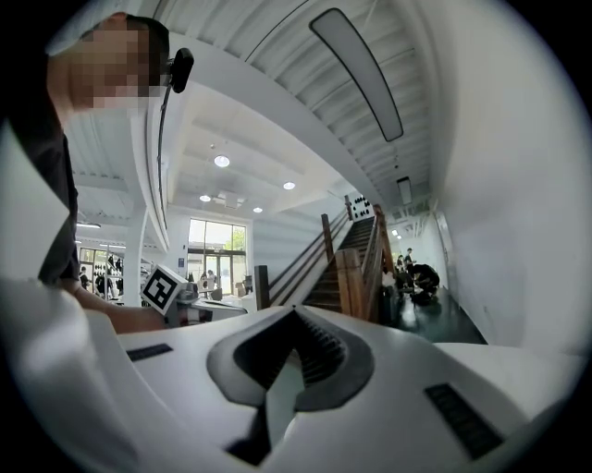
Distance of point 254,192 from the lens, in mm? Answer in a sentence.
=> The distance from the camera to point 254,192 is 6320mm.
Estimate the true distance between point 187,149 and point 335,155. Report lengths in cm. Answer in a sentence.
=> As the crow flies, point 187,149 to point 335,155 is 488.0cm.
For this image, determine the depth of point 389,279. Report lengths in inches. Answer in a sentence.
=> From where the picture was taken, point 389,279 is about 82.8in away.
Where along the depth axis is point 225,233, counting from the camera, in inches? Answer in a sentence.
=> From the viewpoint of this photo, point 225,233 is 263.2in away.
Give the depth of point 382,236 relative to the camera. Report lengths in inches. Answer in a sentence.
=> From the lens, point 382,236 is about 102.5in away.
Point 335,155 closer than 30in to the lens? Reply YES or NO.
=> NO
